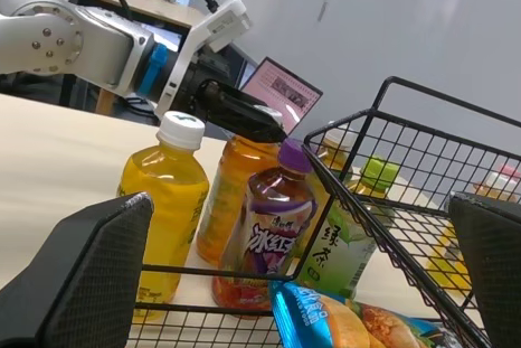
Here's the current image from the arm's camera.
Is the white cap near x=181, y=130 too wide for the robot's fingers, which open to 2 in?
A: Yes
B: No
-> B
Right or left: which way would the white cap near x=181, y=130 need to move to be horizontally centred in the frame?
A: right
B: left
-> A
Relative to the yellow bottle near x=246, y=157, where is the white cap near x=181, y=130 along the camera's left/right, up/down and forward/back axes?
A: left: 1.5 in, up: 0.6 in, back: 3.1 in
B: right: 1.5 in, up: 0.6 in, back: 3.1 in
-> A
